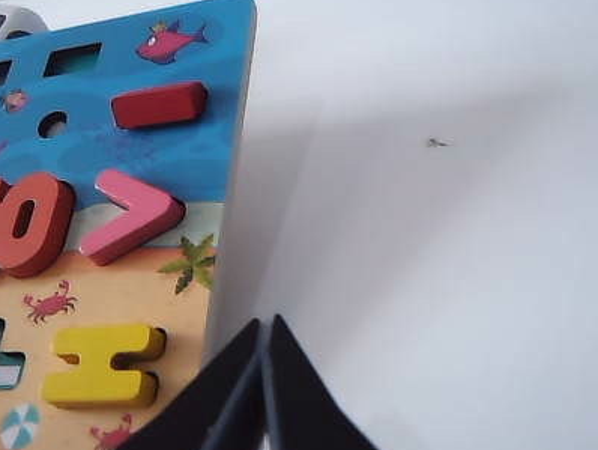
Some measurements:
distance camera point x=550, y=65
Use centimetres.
30.4
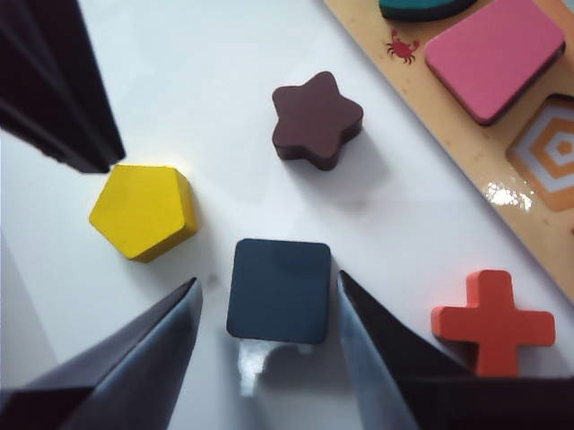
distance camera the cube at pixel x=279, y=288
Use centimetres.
13.4
